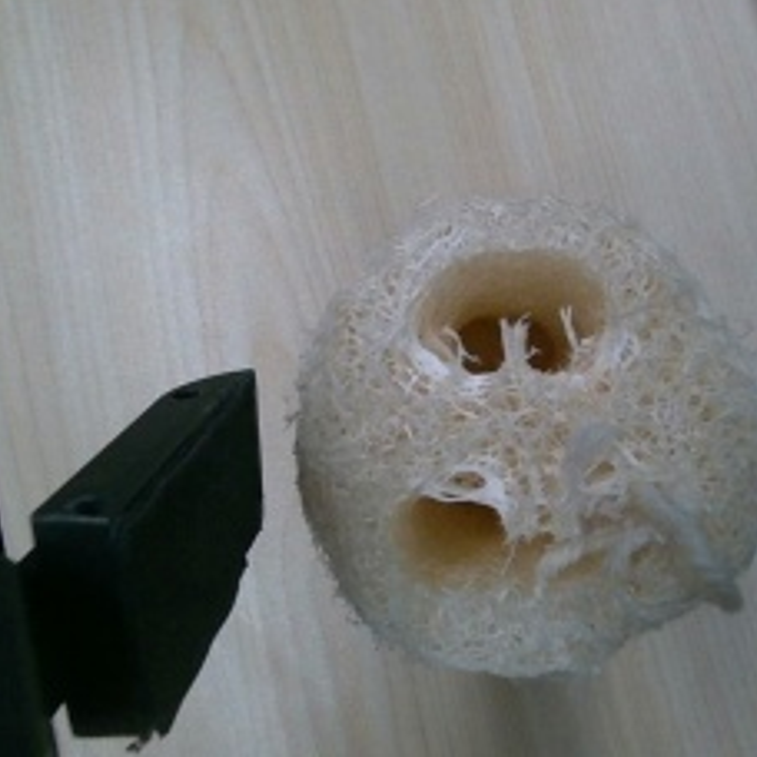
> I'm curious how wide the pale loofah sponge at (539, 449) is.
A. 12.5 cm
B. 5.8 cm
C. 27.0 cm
B. 5.8 cm
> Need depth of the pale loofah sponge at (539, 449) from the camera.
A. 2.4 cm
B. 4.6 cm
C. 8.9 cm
C. 8.9 cm
